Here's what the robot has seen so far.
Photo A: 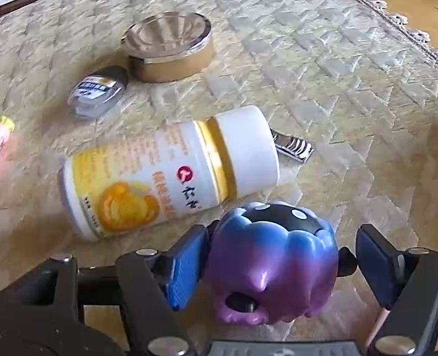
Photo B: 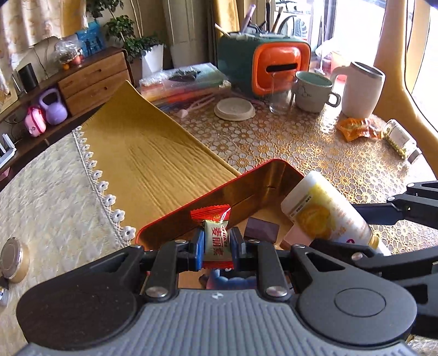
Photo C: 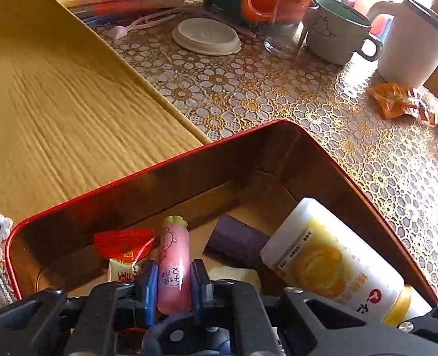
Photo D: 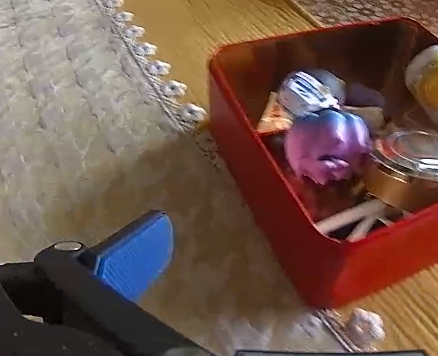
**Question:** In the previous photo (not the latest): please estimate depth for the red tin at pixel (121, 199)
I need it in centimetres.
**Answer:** The camera is 15.0 cm from the red tin at pixel (121, 199).

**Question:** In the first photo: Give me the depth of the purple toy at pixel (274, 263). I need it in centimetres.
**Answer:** 12.3 cm, roughly.

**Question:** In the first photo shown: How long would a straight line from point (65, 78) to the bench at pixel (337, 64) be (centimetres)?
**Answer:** I get 22.7 cm.

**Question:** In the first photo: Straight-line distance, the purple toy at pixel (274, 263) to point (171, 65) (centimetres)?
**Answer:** Estimated: 19.7 cm.

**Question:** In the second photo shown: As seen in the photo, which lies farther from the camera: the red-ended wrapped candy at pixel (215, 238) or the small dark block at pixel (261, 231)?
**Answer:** The small dark block, I'd say.

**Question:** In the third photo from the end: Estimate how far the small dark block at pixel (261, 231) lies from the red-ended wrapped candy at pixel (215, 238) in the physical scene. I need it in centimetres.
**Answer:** About 8.7 cm.

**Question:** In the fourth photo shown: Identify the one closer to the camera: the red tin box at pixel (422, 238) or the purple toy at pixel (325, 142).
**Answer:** Should be the red tin box.

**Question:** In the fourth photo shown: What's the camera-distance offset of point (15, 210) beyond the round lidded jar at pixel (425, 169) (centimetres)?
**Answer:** 6.4 cm farther.

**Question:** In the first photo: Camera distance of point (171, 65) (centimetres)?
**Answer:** Roughly 27.7 cm.

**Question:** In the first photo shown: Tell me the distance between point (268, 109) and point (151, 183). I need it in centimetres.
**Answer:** It's about 11.2 cm.

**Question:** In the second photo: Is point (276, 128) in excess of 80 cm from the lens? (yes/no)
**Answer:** no

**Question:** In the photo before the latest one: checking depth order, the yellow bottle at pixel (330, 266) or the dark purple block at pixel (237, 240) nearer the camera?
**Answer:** Should be the yellow bottle.

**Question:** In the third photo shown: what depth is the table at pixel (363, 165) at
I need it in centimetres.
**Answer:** 28.2 cm.

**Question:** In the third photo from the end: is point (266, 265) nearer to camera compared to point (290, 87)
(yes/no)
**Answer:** yes

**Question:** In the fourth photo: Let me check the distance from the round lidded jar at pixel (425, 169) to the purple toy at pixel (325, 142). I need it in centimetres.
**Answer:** It's about 6.1 cm.

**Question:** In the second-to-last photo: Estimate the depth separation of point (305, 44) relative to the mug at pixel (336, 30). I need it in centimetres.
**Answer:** Approximately 6.1 cm.

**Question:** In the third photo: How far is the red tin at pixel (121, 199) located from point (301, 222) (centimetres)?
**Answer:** It's about 8.9 cm.

